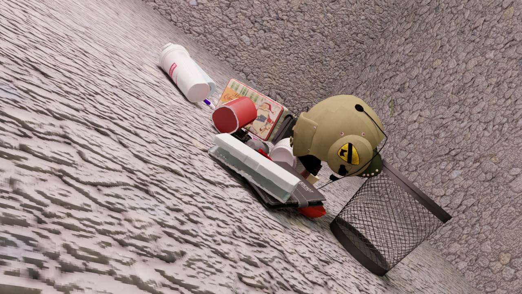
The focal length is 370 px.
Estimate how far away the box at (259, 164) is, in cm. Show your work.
Opposite edges: (213, 141), (293, 192)
Real size parallel to the image plane ≈ 20.0 cm
Apparent size = √((293 − 213)² + (192 − 141)²) = 95 px
Depth = focal length × real size ÷ apparent size = 370 × 20.0 ÷ 95 = 77.9 cm
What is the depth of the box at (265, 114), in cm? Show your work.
Opposite edges: (222, 93), (279, 126)
Real size parallel to the image plane ≈ 19.3 cm
Apparent size = √((279 − 222)² + (126 − 93)²) = 66 px
Depth = focal length × real size ÷ apparent size = 370 × 19.3 ÷ 66 = 108.2 cm
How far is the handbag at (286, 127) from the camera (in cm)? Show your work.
Opposite edges: (291, 114), (274, 145)
Real size parallel to the image plane ≈ 14.4 cm
Apparent size = √((291 − 274)² + (145 − 114)²) = 35 px
Depth = focal length × real size ÷ apparent size = 370 × 14.4 ÷ 35 = 152.2 cm
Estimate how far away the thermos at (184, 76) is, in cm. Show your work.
Opposite edges: (163, 46), (206, 98)
Real size parallel to the image plane ≈ 20.2 cm
Apparent size = √((206 − 163)² + (98 − 46)²) = 67 px
Depth = focal length × real size ÷ apparent size = 370 × 20.2 ÷ 67 = 111.6 cm
